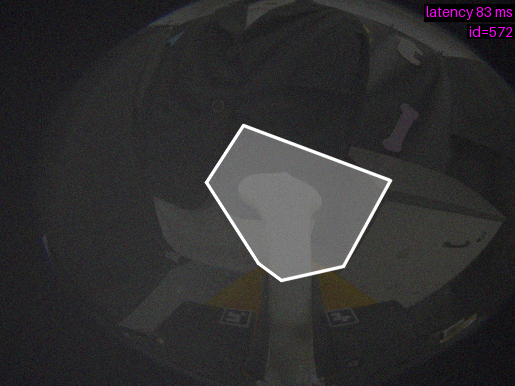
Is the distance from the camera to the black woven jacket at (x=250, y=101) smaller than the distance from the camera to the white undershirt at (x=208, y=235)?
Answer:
Yes
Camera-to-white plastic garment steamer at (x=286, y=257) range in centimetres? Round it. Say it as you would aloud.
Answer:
Twelve centimetres
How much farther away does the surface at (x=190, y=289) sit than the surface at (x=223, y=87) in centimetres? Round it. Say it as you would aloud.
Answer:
Eighty-two centimetres
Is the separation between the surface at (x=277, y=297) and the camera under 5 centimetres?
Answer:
No
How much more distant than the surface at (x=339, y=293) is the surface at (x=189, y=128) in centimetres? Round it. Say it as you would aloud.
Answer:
Sixteen centimetres
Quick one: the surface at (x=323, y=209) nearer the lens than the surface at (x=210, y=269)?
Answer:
Yes
